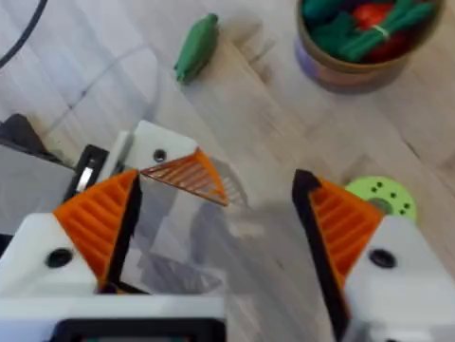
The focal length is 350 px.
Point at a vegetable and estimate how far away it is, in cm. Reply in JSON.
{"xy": [196, 46], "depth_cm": 42.8}
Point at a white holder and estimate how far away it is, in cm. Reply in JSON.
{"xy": [154, 145], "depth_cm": 28.1}
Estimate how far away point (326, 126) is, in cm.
43.3
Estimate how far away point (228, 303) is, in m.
0.433
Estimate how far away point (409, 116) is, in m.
0.421
